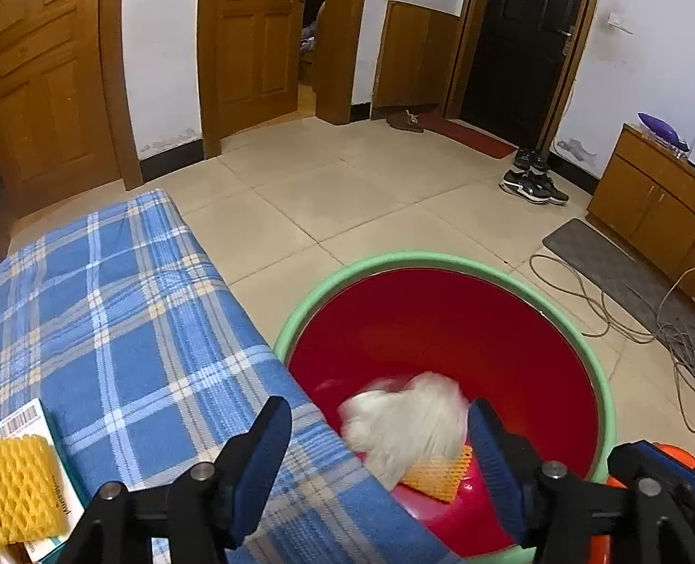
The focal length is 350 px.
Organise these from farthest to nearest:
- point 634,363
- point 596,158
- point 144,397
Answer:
point 596,158 > point 634,363 > point 144,397

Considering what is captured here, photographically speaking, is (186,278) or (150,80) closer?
(186,278)

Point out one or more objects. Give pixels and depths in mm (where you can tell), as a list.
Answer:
- blue plaid desk (107, 308): 210 mm
- green-rimmed red plastic tub (584, 346): 215 mm
- crumpled white paper wad (406, 427)

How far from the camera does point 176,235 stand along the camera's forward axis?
272 millimetres

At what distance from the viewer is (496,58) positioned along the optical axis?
2048mm

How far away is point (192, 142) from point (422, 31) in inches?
65.50

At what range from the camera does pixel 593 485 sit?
5.8 centimetres

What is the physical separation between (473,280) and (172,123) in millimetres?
1705

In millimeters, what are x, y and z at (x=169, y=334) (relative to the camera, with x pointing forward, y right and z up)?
(199, -115, -31)

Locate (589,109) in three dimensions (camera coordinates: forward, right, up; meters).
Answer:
(1.584, 1.484, 1.158)

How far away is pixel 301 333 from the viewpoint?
24.5 cm

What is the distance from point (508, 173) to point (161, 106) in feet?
5.76

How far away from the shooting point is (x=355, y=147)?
1.82 meters

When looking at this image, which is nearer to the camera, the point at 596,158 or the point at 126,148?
the point at 126,148

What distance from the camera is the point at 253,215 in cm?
129.3

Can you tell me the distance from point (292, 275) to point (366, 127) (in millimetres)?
1473

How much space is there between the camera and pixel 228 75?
66.43 inches

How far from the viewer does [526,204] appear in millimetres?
1530
